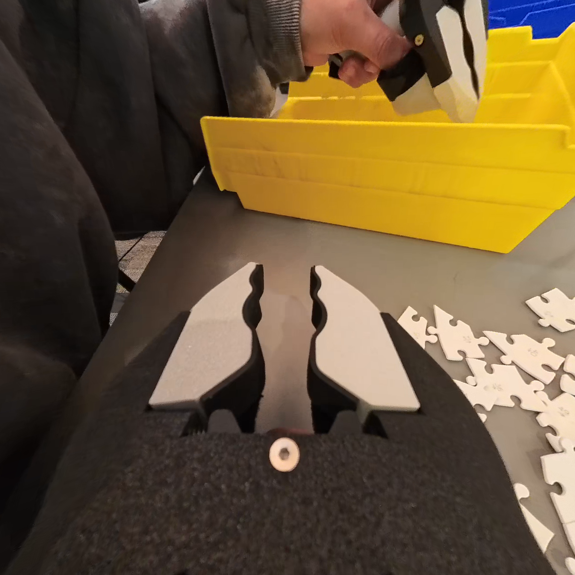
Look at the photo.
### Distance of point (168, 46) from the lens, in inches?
8 in.

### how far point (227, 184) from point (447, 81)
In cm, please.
21 cm.

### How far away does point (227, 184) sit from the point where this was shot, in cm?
26 cm.

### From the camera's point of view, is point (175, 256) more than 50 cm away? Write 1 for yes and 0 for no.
0

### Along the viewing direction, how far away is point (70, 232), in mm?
172 mm.

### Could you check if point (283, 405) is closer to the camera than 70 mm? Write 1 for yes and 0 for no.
0

